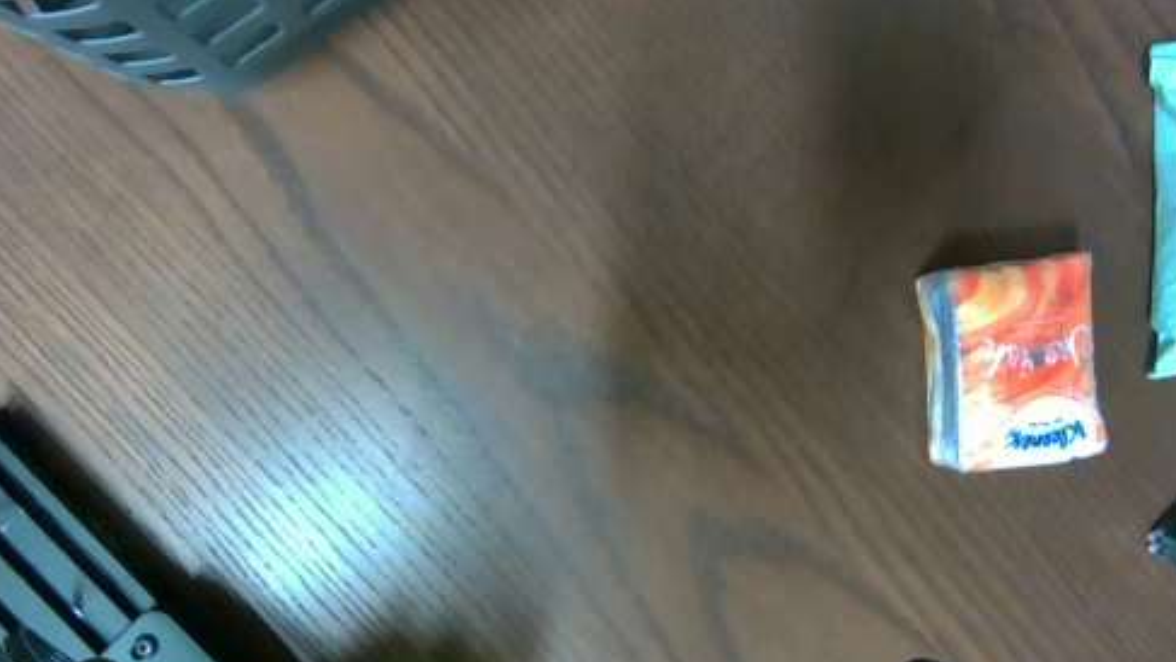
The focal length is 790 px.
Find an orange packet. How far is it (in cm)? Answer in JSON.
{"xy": [1008, 310], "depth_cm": 27.1}
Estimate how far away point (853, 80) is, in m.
0.299
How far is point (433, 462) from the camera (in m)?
0.315
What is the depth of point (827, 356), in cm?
30.6
